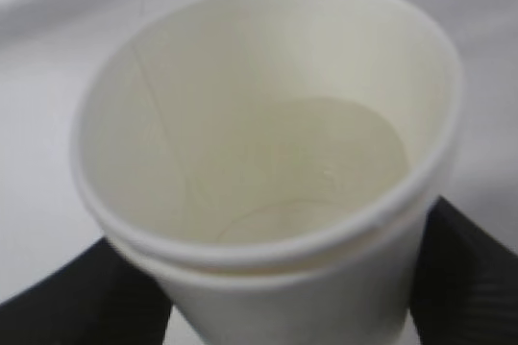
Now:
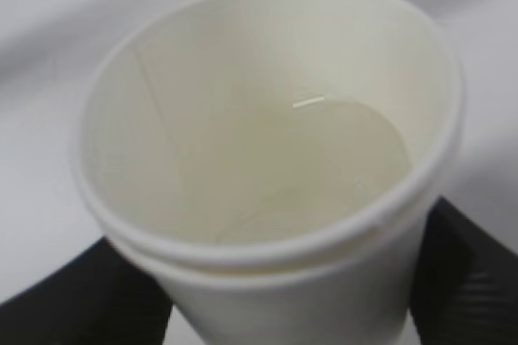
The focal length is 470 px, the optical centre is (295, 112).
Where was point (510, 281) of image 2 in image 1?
on the gripper
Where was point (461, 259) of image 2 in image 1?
on the gripper
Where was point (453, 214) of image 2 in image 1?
on the gripper
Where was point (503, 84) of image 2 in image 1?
out of view
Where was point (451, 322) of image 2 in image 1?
on the gripper
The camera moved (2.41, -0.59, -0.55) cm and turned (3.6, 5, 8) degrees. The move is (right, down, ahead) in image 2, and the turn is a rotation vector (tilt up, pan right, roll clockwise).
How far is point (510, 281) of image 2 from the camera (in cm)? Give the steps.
In image 1: it moves with the camera, so can't triangulate
Depth by eye ≈ 7.8 cm
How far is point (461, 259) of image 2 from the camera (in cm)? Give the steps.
In image 1: it moves with the camera, so can't triangulate
Depth by eye ≈ 8.9 cm
